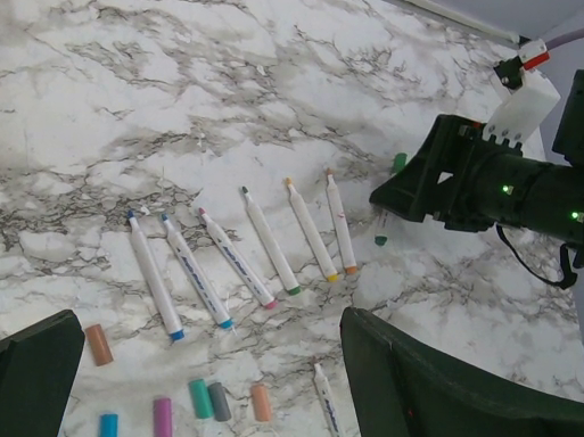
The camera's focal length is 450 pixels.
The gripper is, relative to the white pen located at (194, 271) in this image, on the right.
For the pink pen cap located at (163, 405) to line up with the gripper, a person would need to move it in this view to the right.
